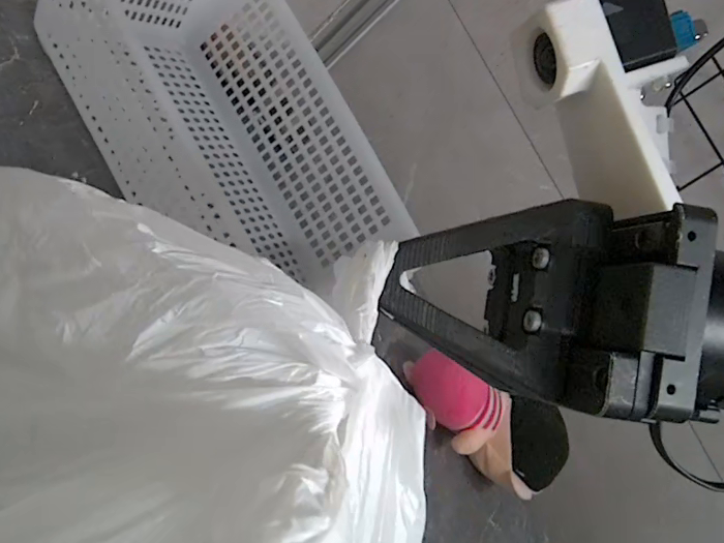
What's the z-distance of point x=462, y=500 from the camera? Roughly 0.700 m.
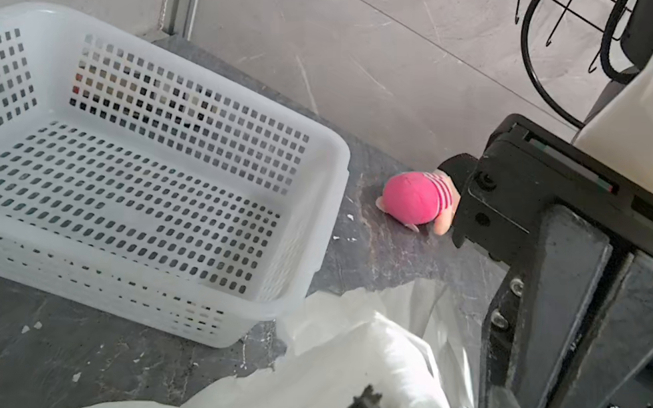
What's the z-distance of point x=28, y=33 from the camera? Roughly 0.528 m.
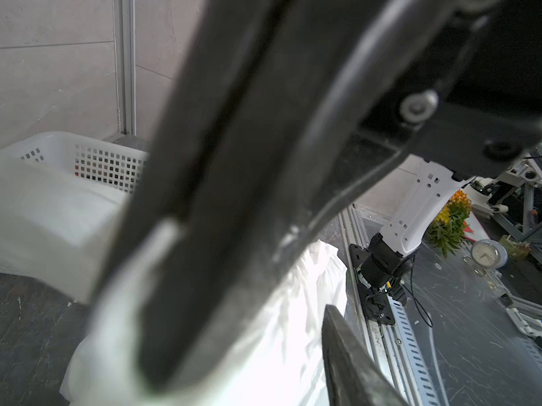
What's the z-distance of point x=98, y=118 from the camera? Roughly 0.639 m.
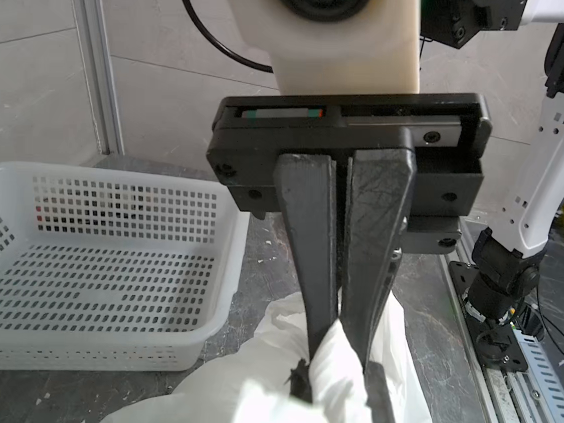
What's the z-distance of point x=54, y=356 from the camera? Roughly 0.390 m.
